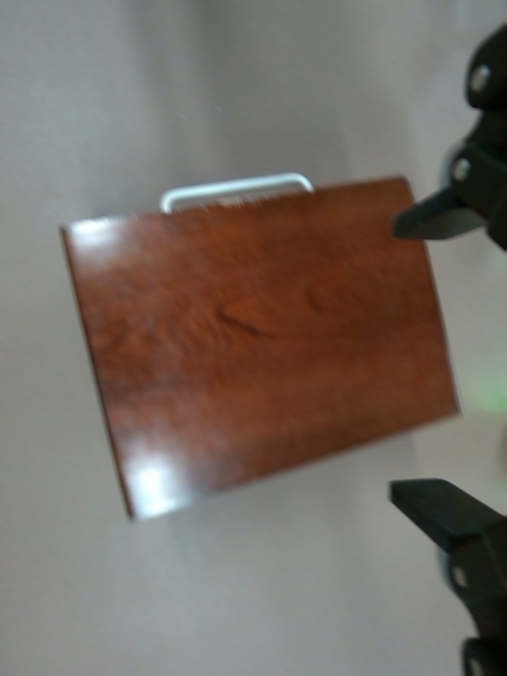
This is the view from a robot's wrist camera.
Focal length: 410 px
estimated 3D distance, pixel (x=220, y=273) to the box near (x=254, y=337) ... 6.6 centimetres
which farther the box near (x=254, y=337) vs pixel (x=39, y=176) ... Pixel (x=39, y=176)
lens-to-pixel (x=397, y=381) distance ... 41.2 centimetres
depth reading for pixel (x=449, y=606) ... 65.7 centimetres
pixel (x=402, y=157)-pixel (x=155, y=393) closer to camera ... Pixel (x=155, y=393)
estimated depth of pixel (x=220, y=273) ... 37.3 centimetres
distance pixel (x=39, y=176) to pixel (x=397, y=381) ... 51.6 centimetres
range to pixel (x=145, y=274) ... 35.8 centimetres
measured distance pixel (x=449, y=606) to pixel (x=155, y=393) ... 63.4 centimetres
